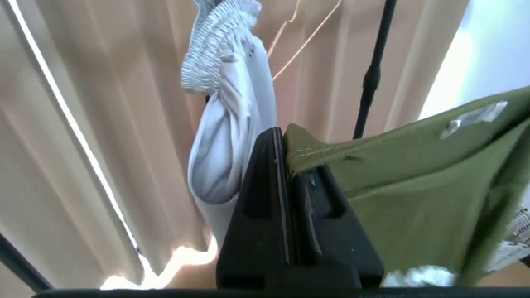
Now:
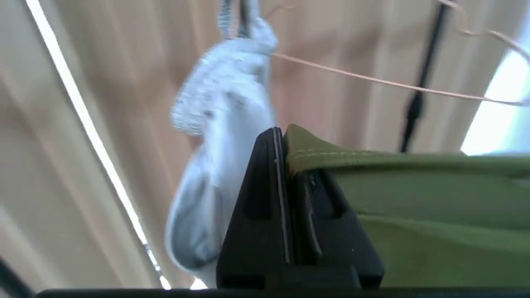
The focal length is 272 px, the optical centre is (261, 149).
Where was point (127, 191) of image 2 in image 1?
[99, 161]
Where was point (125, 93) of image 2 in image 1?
[97, 61]
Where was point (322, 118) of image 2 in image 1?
[290, 93]
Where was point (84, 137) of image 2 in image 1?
[54, 105]
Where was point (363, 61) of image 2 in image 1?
[328, 39]
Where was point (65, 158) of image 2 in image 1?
[33, 127]
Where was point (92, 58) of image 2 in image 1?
[61, 22]
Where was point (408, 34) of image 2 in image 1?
[369, 16]
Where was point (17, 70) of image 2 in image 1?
out of view
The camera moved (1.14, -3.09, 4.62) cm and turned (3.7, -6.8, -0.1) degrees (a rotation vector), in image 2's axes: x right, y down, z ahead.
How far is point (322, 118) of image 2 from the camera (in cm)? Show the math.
In image 1: (290, 93)
Lens distortion: small
Corrected for the turn = (290, 93) rotated by (-3.7, 6.8, 0.1) degrees = (323, 110)
Shift in y = 110 - 118 = -8 px, too small to triangulate
Estimated depth ~ 81.2 cm
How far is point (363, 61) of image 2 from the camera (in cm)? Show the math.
In image 1: (328, 39)
Lens distortion: small
Corrected for the turn = (328, 39) rotated by (-3.7, 6.8, 0.1) degrees = (362, 55)
Shift in y = 55 - 61 = -6 px, too small to triangulate
Estimated depth ~ 74.9 cm
